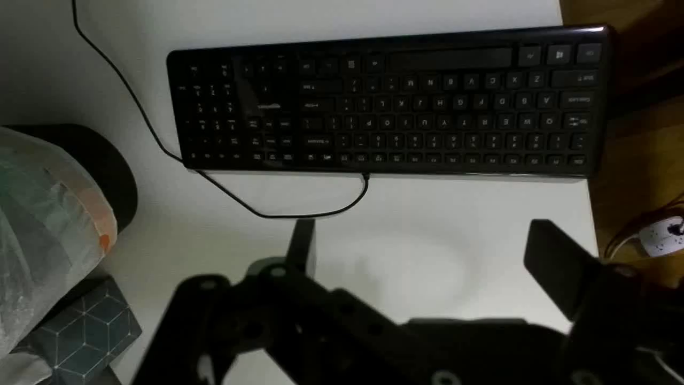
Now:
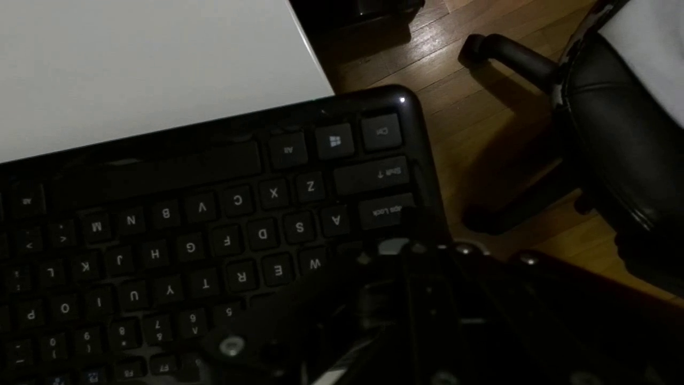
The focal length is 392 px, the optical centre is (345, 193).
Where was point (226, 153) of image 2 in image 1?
[492, 53]
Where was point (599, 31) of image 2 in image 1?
out of view
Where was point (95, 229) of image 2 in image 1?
[410, 84]
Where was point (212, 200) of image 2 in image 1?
[478, 78]
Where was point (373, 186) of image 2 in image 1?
[573, 84]
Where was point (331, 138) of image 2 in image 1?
[557, 52]
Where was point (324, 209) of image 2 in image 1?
[540, 93]
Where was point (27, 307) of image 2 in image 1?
[367, 119]
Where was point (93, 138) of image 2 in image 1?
[408, 29]
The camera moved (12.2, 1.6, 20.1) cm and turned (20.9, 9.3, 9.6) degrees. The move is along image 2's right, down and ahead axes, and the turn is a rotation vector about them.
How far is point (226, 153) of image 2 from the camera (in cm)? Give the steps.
Match in image 1: (492, 53)
Lens distortion: small
Corrected for the turn = (492, 53) rotated by (-20.9, -9.3, -9.6) degrees = (405, 189)
Shift in x = 405 - 226 = 179 px
Pixels from centre = 405 - 345 = 60 px
Depth = (focal length · move right - pixels from centre · move ahead) / shift = (392 · 12.2 - 60 · 20.1) / 179 = (4782.4 - 1206) / 179 = 3576.4 / 179 = 20.0 cm
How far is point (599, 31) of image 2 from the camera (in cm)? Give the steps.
Match in image 1: out of view, so can't triangulate
Estimated depth ≈ 47.5 cm
